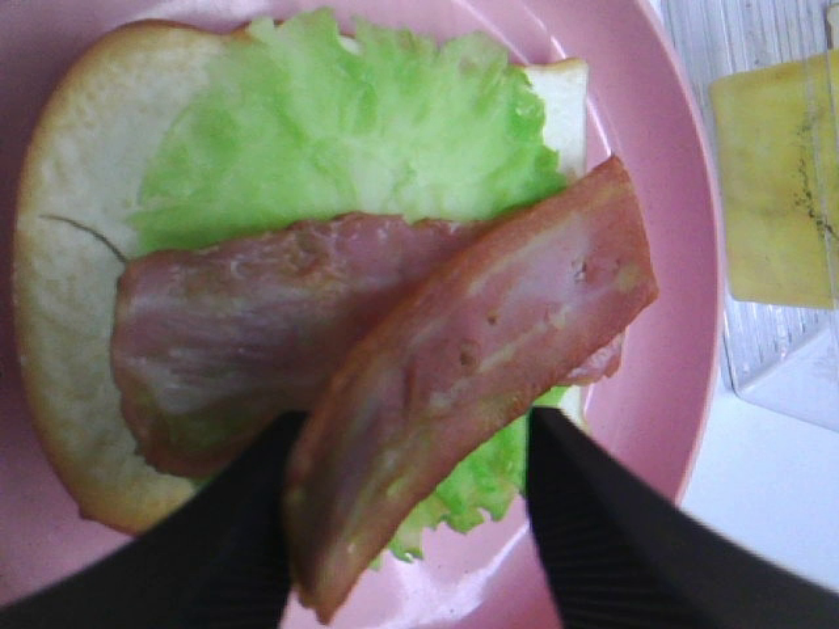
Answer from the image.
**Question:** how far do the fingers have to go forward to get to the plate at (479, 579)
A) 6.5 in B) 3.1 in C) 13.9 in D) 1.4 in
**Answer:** D) 1.4 in

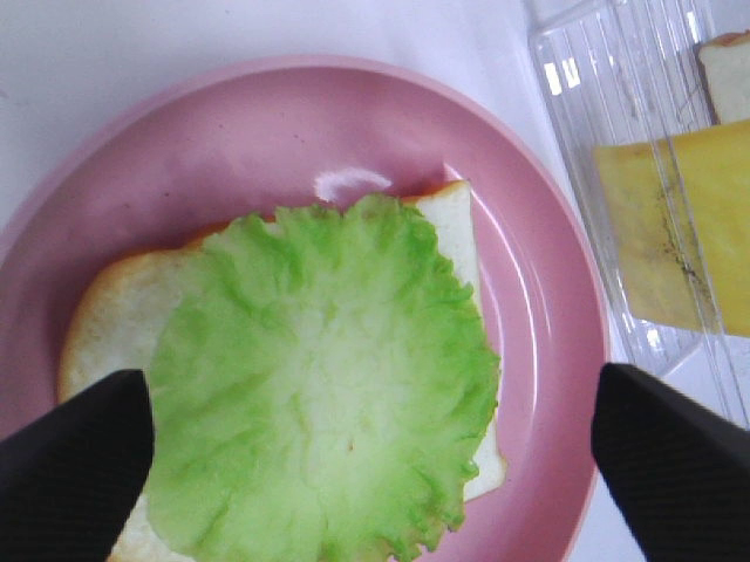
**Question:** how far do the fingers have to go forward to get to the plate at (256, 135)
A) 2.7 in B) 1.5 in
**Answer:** A) 2.7 in

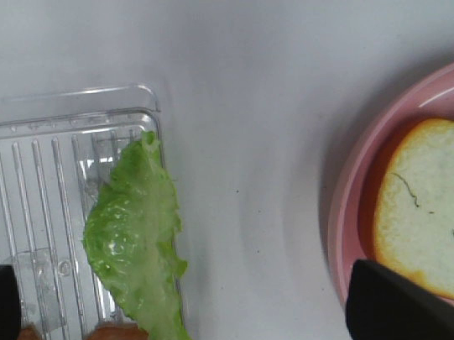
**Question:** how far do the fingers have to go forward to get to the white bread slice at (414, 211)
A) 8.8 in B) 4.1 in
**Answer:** B) 4.1 in

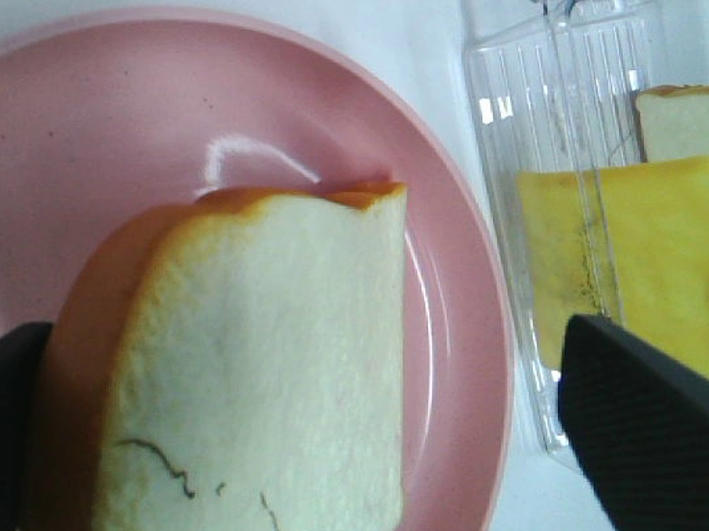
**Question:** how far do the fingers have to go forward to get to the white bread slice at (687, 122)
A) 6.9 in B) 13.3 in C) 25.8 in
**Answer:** A) 6.9 in

